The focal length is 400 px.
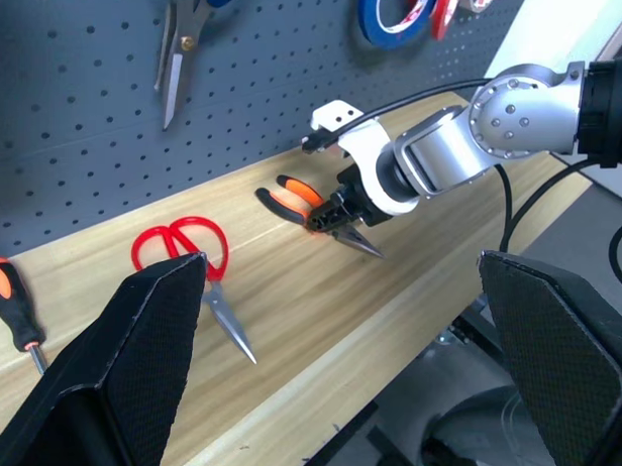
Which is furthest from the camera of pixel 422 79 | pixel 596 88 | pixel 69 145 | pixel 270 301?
pixel 422 79

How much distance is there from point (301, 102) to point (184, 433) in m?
0.363

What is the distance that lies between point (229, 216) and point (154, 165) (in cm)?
9.1

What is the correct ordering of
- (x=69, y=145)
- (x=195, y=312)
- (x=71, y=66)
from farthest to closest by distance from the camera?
(x=69, y=145) > (x=71, y=66) > (x=195, y=312)

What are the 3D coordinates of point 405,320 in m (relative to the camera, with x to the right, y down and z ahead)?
(0.092, 0.085, 0.387)

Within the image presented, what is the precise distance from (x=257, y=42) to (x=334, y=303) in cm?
25.8

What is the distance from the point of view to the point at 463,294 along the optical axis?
1.390ft

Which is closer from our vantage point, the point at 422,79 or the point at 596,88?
the point at 596,88

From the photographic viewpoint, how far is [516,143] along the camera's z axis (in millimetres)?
270

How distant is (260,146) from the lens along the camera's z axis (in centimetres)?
47.6

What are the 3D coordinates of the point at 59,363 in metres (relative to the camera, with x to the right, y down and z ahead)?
(-0.040, 0.021, 0.062)

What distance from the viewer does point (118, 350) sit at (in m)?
0.062

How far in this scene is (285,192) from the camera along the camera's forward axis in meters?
0.468

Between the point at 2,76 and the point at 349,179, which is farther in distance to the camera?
the point at 349,179

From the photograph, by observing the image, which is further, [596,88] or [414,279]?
[414,279]

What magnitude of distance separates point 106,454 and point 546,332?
0.080m

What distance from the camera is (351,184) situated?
0.372 m

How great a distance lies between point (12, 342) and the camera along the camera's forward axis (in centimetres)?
30.2

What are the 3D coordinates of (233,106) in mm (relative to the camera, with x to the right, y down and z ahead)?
(-79, -130, 404)

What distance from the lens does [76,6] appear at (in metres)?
0.252

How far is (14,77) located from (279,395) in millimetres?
296

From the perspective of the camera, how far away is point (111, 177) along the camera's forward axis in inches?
14.28

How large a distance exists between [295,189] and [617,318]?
1.327ft
